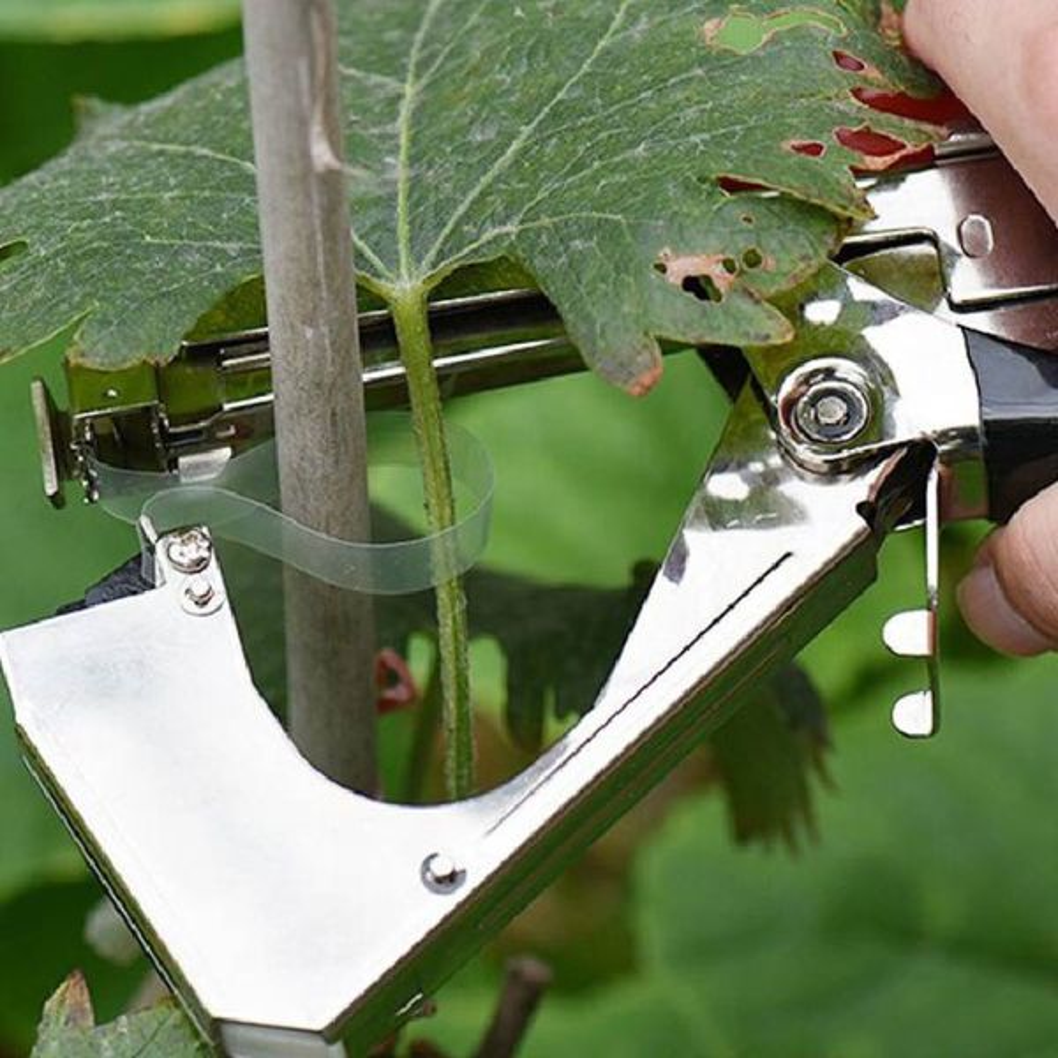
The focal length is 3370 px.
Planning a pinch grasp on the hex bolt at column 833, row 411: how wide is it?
14 millimeters
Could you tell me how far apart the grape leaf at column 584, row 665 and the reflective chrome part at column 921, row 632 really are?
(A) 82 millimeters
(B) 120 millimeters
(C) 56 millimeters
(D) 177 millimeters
B
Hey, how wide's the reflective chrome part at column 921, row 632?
10 millimeters
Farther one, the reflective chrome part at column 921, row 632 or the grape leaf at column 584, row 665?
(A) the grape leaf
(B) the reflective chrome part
A
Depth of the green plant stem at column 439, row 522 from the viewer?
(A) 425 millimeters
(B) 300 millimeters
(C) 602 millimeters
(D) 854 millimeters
C
